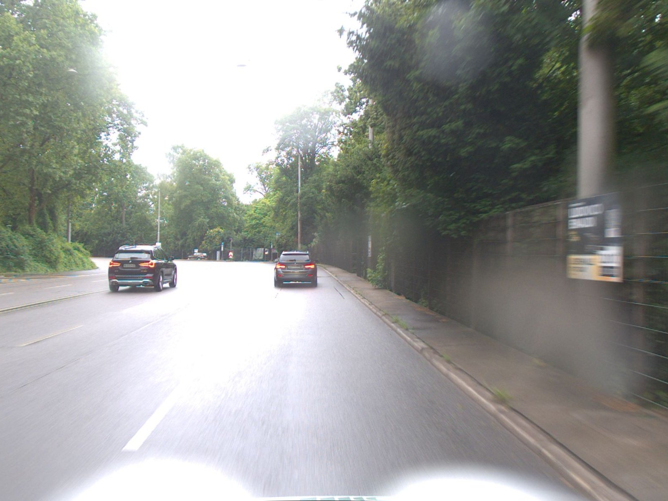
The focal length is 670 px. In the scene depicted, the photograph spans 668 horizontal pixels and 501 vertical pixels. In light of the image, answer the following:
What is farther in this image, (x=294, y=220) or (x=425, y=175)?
(x=294, y=220)

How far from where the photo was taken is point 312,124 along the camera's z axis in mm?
78557

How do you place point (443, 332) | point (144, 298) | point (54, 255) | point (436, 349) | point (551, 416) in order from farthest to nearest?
point (54, 255), point (144, 298), point (443, 332), point (436, 349), point (551, 416)

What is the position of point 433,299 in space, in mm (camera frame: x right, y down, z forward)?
(2358, 1098, 15968)

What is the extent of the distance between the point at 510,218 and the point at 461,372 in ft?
9.65

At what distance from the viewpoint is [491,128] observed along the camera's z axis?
1140cm

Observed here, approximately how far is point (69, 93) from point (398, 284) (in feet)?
107

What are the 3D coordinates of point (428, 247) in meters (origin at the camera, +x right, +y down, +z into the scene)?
(2.31, -0.07, 16.56)

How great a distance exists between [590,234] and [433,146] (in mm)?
4429

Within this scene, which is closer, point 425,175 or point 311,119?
point 425,175

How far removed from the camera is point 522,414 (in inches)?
238

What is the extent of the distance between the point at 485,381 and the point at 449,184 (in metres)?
6.82

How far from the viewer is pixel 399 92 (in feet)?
39.0

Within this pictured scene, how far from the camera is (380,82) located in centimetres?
1185

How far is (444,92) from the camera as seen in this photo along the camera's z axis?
11.5 meters

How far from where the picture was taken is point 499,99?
10761 mm

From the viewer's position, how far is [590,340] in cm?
816

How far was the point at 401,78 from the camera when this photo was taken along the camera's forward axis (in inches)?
447

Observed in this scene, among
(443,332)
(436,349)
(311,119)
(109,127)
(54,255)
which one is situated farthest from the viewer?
(311,119)

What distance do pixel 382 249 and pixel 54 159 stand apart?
3598 centimetres

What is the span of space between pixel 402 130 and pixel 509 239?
120 inches

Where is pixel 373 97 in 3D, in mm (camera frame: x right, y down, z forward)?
(782, -2877, 13302)

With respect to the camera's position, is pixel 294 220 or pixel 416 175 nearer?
pixel 416 175
